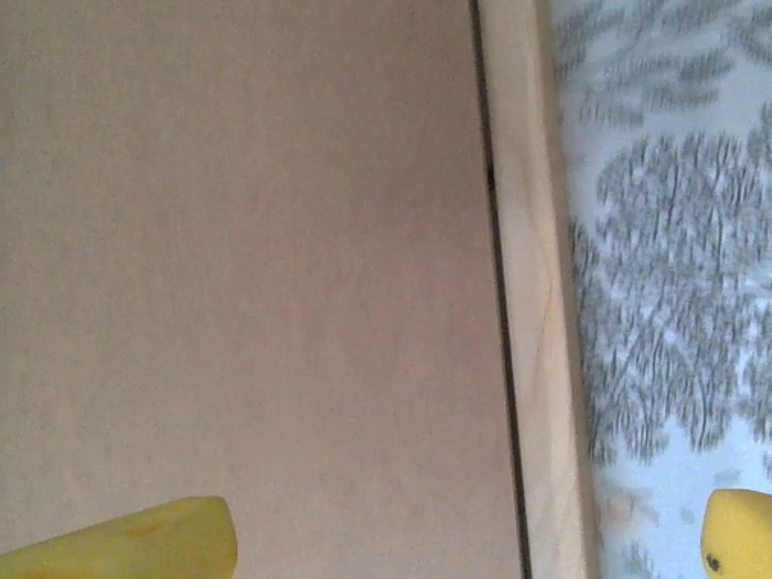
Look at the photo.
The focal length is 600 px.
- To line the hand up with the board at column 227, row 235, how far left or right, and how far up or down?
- 8 cm left; 0 cm up
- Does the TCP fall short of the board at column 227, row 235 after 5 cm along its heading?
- Yes
